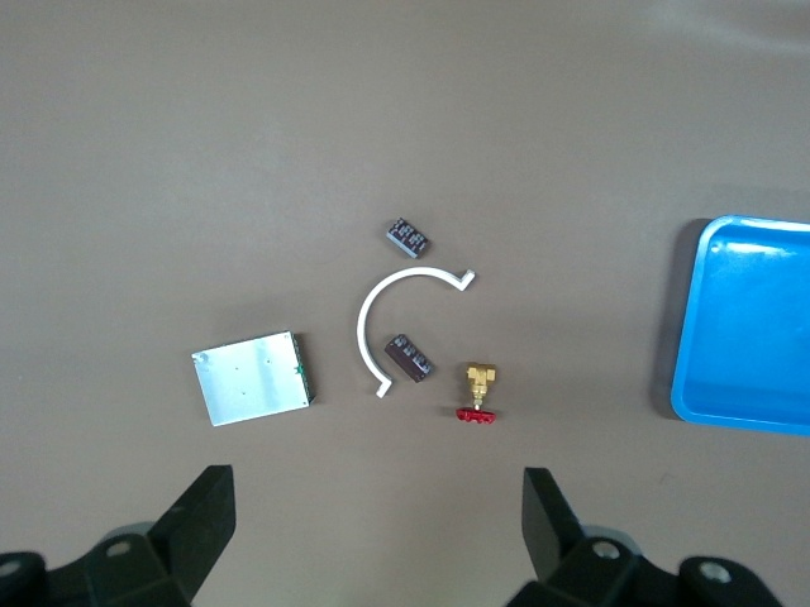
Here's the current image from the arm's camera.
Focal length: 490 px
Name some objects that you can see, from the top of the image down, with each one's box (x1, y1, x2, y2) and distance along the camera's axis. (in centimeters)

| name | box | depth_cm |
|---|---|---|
| blue plastic tray | [671, 216, 810, 435] | 64.0 |
| white curved plastic part | [357, 267, 476, 398] | 61.3 |
| silver metal box | [192, 331, 314, 426] | 61.7 |
| black capacitor | [385, 334, 433, 383] | 62.0 |
| brass valve | [467, 363, 496, 410] | 62.5 |

